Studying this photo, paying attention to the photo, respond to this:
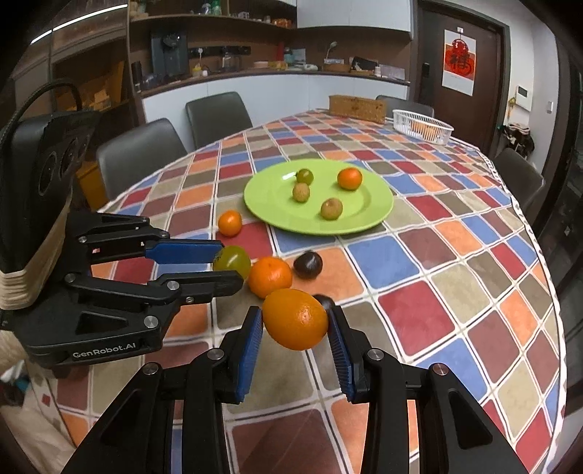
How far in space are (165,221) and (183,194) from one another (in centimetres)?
8.3

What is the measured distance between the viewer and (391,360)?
0.071 m

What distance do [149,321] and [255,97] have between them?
5.187 feet

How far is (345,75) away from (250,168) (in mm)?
1798

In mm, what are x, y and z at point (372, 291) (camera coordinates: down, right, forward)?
(40, 76, 210)

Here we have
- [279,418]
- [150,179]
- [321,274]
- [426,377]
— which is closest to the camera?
[426,377]

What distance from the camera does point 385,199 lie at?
30.0 centimetres

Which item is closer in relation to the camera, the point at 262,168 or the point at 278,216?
the point at 278,216

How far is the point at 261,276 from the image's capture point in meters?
0.190

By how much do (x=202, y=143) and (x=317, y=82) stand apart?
4.519 ft

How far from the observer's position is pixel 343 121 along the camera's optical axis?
0.785 m

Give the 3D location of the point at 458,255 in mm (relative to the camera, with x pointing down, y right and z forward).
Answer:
(5, 219, 243)

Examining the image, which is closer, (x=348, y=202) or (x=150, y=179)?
(x=348, y=202)

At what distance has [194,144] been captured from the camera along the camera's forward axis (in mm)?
935

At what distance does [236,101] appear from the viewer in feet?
3.396

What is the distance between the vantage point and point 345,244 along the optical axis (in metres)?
0.260

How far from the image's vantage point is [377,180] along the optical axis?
1.119ft

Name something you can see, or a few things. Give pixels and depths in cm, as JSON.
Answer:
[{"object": "checkered cloth", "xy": [456, 277], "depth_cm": 21.7}, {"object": "white basket", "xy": [423, 126], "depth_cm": 60.2}, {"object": "wicker box", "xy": [357, 104], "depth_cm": 79.3}]
